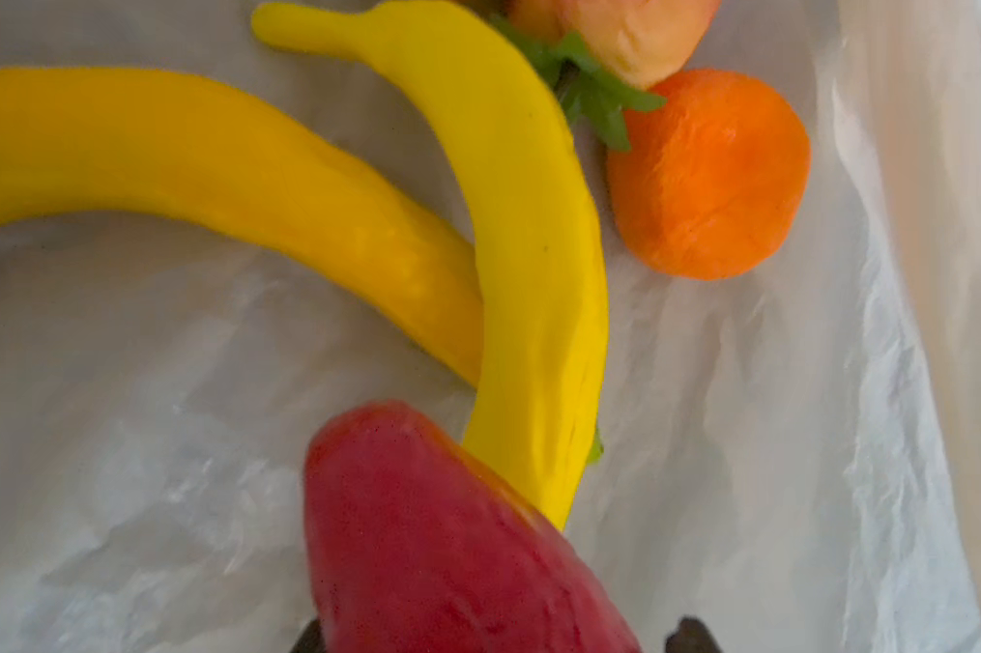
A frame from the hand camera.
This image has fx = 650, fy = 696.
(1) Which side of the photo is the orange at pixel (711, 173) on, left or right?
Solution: right
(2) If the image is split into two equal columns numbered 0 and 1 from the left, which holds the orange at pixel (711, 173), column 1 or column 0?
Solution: column 1
